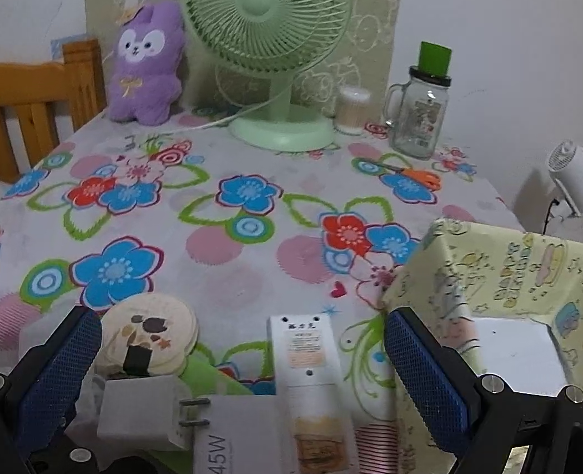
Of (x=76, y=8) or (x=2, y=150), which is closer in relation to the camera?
(x=76, y=8)

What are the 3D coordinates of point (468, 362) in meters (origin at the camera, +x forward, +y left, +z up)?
(0.134, -0.082, -0.057)

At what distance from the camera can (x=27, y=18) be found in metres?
0.44

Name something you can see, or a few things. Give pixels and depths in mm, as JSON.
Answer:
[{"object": "long white carton", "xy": [317, 393], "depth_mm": 195}, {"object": "grey adapter block", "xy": [139, 415], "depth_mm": 148}]

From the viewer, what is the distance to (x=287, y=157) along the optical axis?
0.47m

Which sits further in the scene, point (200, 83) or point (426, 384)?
point (200, 83)

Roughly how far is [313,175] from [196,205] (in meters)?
0.16

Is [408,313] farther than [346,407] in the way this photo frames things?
No

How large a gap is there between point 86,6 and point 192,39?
0.24 meters

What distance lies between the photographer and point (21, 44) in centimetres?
47.3

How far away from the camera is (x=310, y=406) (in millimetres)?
188

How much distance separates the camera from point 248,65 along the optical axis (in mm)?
400

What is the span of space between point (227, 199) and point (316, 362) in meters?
0.22

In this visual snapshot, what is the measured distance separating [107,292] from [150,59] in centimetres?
40.2

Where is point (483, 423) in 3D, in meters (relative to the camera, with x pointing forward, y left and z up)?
(0.061, -0.045, -0.042)

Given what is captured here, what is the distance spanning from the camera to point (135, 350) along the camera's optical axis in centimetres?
20.1

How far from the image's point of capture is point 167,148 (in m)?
0.46

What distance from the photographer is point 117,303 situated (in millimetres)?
237
